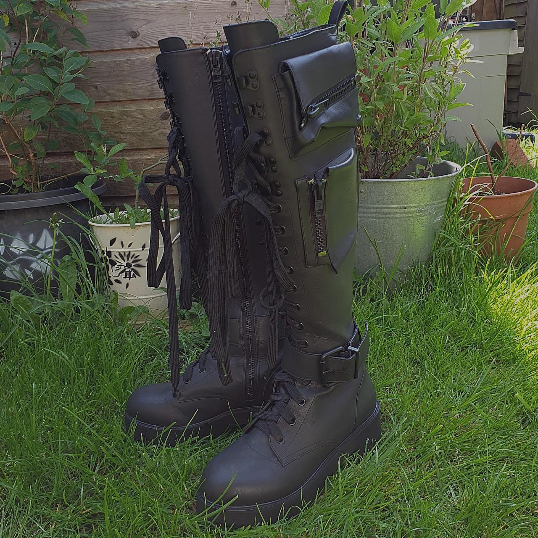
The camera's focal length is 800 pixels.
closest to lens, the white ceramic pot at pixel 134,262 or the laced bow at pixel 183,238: the laced bow
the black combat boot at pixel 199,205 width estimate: 5.2 in
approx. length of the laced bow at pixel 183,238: 12.3 in
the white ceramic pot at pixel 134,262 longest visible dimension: 6.7 in
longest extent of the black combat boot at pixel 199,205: 17.7 in
